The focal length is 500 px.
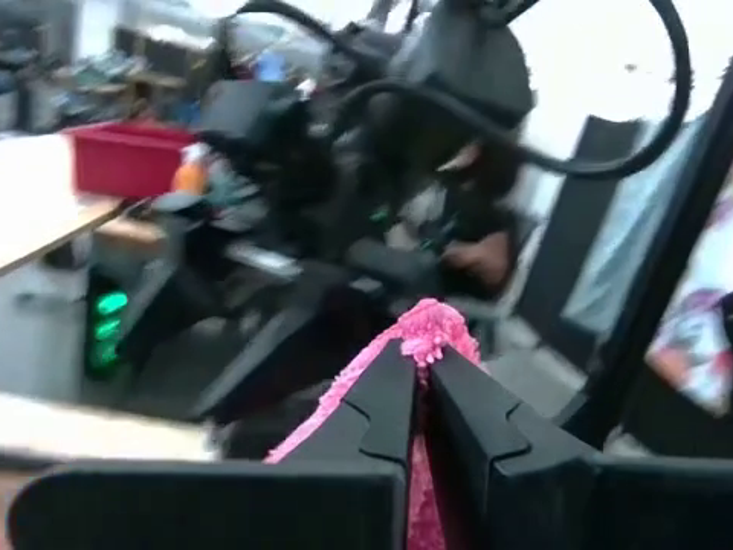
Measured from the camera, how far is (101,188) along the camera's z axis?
172.7cm

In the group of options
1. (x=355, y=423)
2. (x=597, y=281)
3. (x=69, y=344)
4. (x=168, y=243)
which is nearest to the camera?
(x=355, y=423)

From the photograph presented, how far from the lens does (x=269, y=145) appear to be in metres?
0.217

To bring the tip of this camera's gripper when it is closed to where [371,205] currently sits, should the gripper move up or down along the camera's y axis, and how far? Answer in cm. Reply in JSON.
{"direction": "up", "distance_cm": 5.6}

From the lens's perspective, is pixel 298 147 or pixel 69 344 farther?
pixel 69 344

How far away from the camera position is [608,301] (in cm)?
308.4

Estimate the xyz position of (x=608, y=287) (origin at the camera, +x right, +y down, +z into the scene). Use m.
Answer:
(1.538, 0.082, 3.105)

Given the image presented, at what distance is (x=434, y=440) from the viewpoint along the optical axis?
0.088 m

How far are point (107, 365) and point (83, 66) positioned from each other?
3861 mm

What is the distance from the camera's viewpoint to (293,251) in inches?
9.75

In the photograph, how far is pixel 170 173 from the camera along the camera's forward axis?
171.2 centimetres

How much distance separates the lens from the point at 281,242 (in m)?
0.252

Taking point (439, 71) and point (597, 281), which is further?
point (597, 281)

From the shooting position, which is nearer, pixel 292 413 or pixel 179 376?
pixel 292 413

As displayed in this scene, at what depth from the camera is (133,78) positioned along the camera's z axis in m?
4.715

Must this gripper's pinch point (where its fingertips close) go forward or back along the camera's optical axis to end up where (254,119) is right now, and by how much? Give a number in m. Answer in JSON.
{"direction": "forward", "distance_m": 0.105}

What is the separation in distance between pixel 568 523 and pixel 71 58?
572.3cm

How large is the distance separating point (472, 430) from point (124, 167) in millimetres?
1886

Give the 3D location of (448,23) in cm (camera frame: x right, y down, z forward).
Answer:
(3.7, -11.5, 22.5)

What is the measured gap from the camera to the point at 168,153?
1.693 meters

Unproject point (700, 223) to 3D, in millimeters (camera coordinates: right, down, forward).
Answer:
(322, -49, 469)

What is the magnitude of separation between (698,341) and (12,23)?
226.71 inches

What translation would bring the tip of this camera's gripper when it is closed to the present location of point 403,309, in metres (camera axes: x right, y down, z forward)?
(0.004, -0.006, 0.095)

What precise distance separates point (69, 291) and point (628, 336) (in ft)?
9.726

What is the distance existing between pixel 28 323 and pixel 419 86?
8.927 ft

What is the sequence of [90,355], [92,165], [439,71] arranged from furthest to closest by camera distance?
[90,355] > [92,165] > [439,71]

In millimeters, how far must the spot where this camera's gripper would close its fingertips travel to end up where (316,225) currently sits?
143
